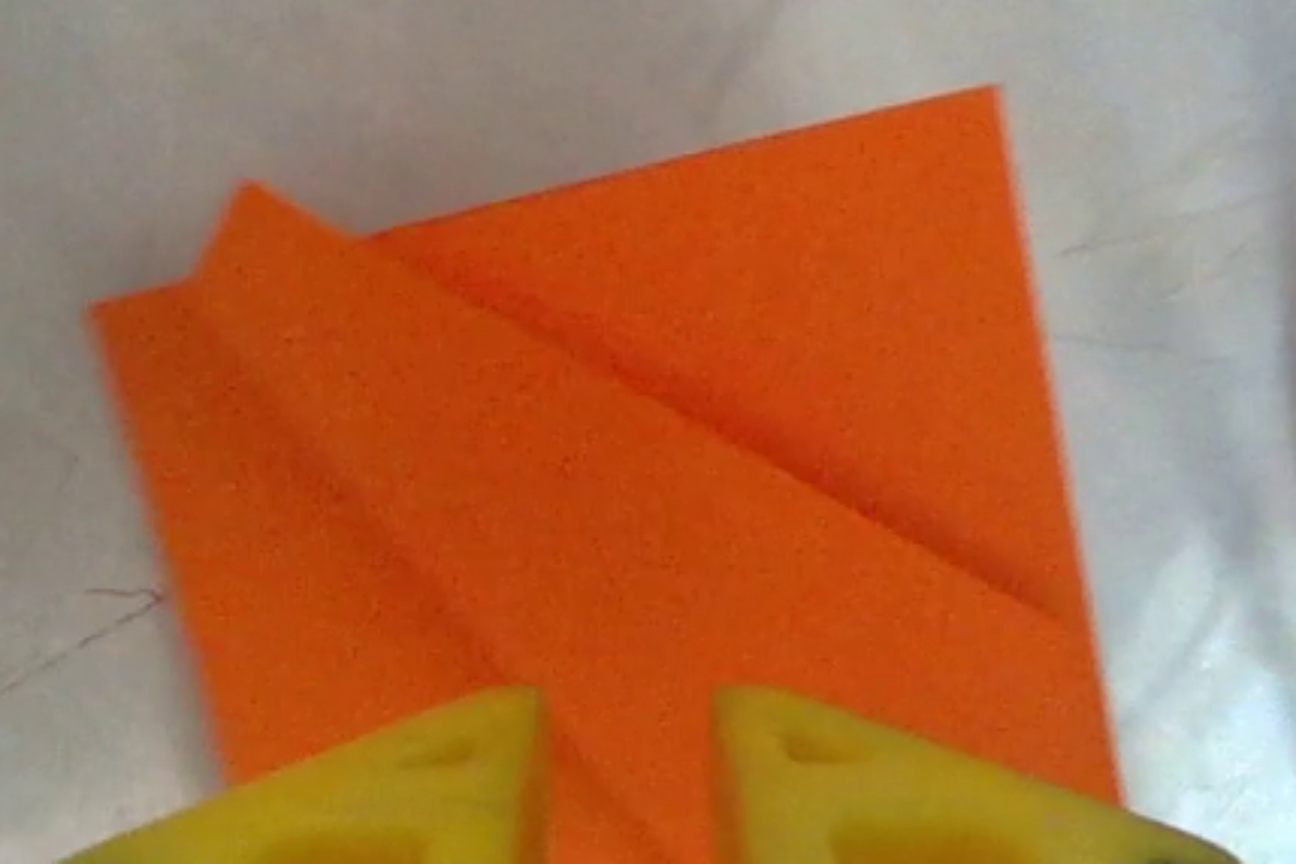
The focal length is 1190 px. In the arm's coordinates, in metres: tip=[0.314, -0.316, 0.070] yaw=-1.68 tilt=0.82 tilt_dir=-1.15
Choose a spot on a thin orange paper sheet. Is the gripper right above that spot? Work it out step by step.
Thin orange paper sheet: pixel (536, 539)
Spot straight below the gripper: (313, 602)
Gap right in the image ≈ 0.024 m
Gap up in the image ≈ 0.004 m
Image right, in the arm's axes = (cos(yaw), sin(yaw)) = (cos(-1.68), sin(-1.68)) = (-0.109, -0.994)
Image up, in the arm's axes = (-sin(yaw), cos(yaw)) = (0.994, -0.109)
Move = gap right × image right + gap up × image up = 0.024 × (-0.109, -0.994) + 0.004 × (0.994, -0.109) = (0.001, -0.024) m
Target = tip + move = (0.314, -0.316) + (0.001, -0.024) = (0.315, -0.340) m
Distance to move = √(0.001² + (-0.024)²) = 0.024 m
Lined up (within 0.02 m)? 0.024 ≥ 0.02, so no
